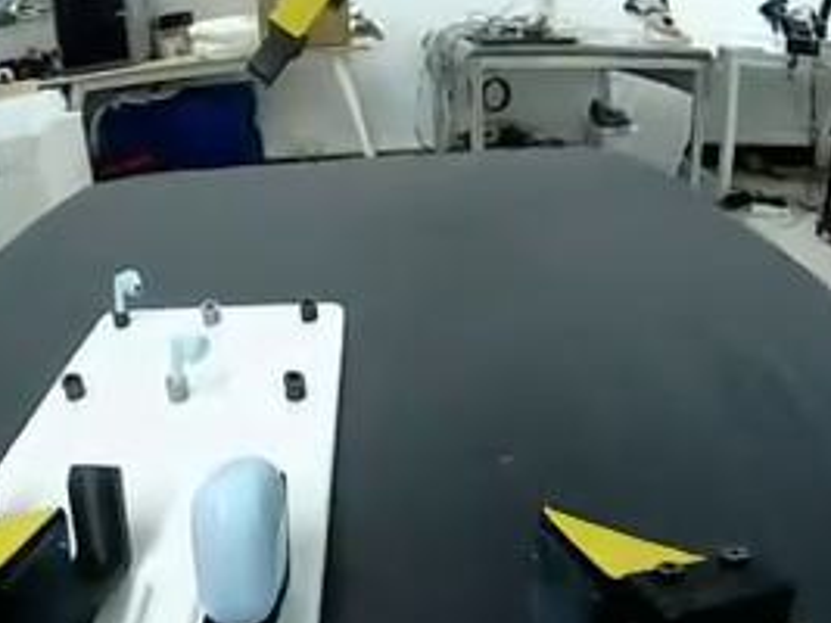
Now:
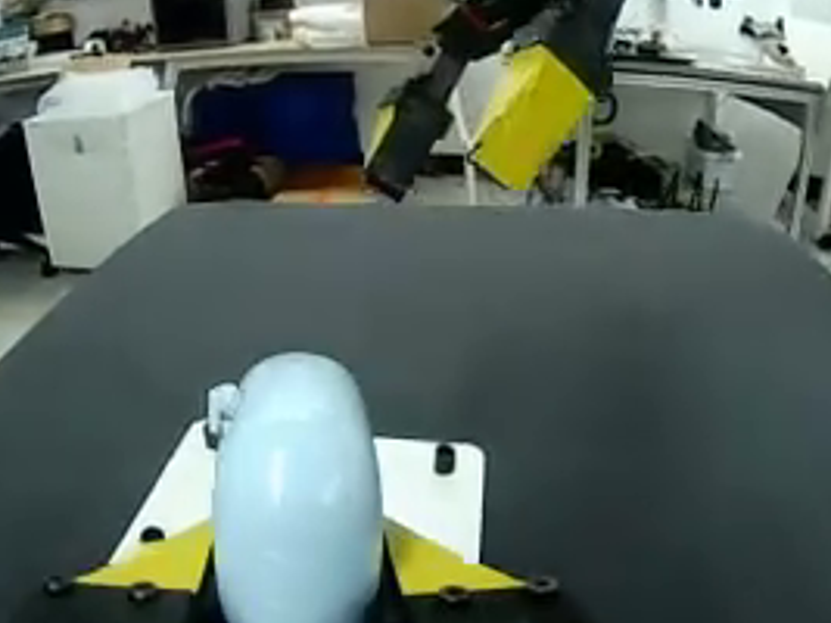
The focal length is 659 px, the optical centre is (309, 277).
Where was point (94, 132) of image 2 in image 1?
[7, 154]
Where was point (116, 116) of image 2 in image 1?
[28, 138]
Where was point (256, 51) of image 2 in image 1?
[158, 68]
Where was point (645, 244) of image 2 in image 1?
[504, 170]
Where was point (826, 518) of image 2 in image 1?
[662, 338]
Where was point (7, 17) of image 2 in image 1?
out of view
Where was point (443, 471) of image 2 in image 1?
[307, 320]
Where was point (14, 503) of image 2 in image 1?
out of view
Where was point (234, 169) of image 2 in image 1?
hidden
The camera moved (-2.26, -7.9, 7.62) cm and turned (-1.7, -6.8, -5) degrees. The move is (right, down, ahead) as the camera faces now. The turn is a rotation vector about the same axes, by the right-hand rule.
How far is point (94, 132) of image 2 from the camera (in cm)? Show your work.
In image 1: (7, 154)
Lens distortion: too large to triangulate
Estimated depth ≈ 209.8 cm
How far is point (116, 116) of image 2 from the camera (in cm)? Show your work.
In image 1: (28, 138)
Lens distortion: too large to triangulate
Estimated depth ≈ 205.2 cm
